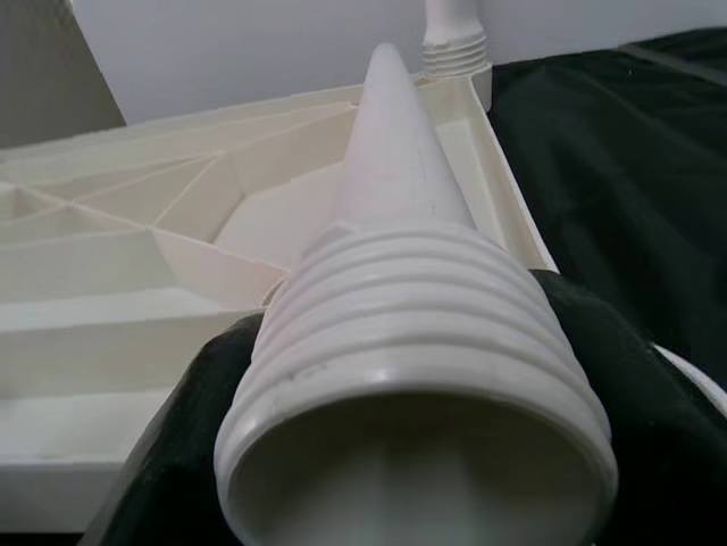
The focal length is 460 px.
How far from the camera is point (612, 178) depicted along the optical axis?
0.245m

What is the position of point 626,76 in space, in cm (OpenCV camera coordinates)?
(23.7, -17.3, 41.4)

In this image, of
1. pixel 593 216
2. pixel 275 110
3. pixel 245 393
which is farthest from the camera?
pixel 275 110

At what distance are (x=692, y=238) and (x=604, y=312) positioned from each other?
155 millimetres

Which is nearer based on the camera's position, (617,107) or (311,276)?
(311,276)

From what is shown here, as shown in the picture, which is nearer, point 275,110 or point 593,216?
point 593,216

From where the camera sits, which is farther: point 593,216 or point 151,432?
point 593,216

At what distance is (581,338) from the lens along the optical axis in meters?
0.065

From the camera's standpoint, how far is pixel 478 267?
0.061 metres

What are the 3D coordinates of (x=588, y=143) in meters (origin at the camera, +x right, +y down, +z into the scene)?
(0.141, -0.078, 0.287)

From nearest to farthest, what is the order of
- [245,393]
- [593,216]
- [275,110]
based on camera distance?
[245,393] → [593,216] → [275,110]

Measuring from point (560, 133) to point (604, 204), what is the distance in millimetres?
102

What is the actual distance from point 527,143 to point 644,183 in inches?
3.51

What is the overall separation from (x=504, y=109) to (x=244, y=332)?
0.352 meters

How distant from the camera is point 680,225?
195 mm

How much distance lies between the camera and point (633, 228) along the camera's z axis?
0.205 m

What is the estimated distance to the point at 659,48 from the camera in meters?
0.428

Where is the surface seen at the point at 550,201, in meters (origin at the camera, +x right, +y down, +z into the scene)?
(0.098, -0.035, 0.242)

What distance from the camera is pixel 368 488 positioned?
7.2 cm

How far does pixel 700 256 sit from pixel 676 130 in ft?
0.494

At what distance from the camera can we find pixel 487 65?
0.394 metres

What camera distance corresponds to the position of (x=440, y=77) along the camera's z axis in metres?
0.387

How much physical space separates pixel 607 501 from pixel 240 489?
0.148ft
